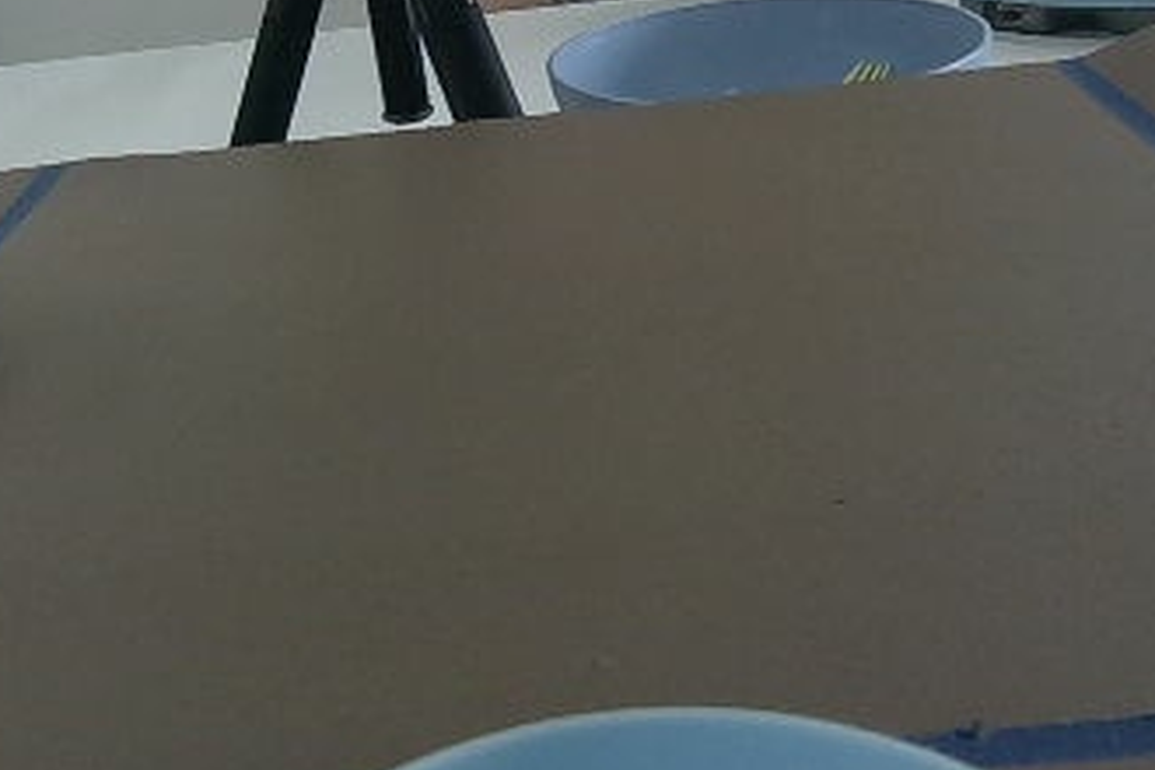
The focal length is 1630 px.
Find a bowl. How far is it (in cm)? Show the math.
Pixel: (743, 47)
Edge pixels: (549, 65), (981, 22)
Size in pixels = √((981 - 549)² + (65 - 22)²) = 434 px
Real size ≈ 19.6 cm
Distance = focal length × real size / size in pixels = 1630 × 19.6 / 434 = 73.6 cm
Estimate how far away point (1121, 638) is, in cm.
28.9
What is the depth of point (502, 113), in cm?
67.2
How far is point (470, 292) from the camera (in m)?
0.48
